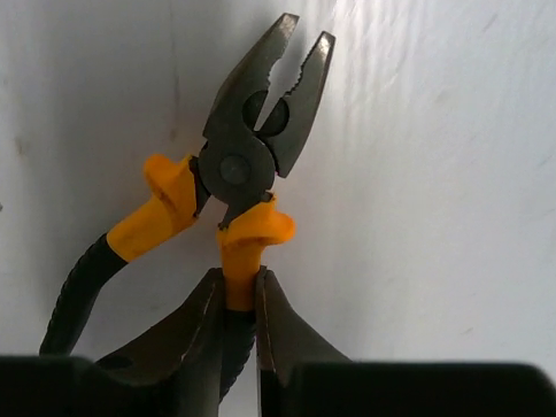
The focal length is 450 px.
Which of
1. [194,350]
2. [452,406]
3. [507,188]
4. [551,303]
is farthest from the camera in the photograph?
[551,303]

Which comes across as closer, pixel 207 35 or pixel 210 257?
pixel 207 35

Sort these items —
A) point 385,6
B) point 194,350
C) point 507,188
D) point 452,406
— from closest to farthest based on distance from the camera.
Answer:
point 452,406, point 194,350, point 385,6, point 507,188

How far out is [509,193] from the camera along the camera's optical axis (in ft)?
0.50

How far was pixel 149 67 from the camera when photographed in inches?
5.11

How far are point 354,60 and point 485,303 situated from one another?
10.3 centimetres

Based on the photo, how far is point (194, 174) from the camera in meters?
0.12

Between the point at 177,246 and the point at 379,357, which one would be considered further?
the point at 379,357

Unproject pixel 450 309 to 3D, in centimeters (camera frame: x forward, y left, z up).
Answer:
(17.0, -6.5, -3.8)

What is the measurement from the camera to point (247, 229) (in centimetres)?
12.3

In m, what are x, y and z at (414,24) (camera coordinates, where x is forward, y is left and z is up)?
(0.129, -0.038, 0.051)

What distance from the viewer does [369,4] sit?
12.6 centimetres

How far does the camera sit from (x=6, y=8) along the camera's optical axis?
122mm

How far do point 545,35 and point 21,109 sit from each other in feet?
0.51

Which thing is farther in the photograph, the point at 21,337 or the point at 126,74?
the point at 21,337

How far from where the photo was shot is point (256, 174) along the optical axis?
12.0 cm

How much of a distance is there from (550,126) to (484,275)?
5.5cm

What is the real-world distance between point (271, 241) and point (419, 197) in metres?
0.06

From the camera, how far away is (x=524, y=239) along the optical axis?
0.16m

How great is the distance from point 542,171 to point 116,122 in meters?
0.14

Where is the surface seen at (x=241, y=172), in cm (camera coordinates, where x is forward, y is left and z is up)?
(12.0, 1.0, 0.9)

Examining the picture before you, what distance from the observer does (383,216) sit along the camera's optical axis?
153 mm

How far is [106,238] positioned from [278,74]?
0.229 ft
